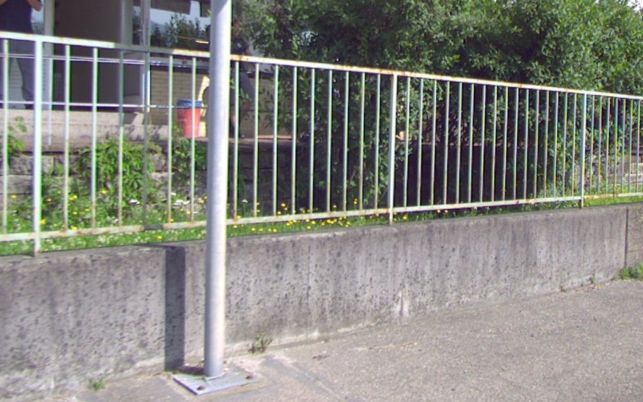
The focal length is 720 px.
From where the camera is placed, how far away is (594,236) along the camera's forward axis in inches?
264

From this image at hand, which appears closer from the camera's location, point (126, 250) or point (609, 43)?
point (126, 250)

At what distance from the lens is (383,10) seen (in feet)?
21.6

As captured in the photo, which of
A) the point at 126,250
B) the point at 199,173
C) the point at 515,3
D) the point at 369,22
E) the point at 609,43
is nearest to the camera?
the point at 126,250

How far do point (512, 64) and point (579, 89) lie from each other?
1.08 m

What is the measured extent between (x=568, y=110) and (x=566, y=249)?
1.24 metres

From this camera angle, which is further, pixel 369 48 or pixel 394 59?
pixel 394 59

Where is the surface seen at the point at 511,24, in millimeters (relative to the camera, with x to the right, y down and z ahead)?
(2074, -1844, 7617)

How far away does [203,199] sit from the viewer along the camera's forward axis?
285 inches

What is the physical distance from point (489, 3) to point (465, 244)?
11.2ft

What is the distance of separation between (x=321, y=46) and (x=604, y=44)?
384cm

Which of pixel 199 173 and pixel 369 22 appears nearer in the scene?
pixel 369 22

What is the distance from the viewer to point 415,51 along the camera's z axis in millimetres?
7094

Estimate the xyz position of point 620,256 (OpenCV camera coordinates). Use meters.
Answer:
(2.96, 0.52, 7.01)

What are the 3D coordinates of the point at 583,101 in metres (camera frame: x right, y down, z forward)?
(2.94, -1.06, 7.87)

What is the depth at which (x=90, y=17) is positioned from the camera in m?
11.4

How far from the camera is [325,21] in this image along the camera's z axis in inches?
274

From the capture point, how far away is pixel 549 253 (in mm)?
6275

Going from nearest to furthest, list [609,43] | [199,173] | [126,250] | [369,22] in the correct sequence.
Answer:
[126,250]
[369,22]
[199,173]
[609,43]

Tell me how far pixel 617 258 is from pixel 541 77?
1.98 metres

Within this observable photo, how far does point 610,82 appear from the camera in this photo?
7.78m

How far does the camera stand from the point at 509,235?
5.95 metres

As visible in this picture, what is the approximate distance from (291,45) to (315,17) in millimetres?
366
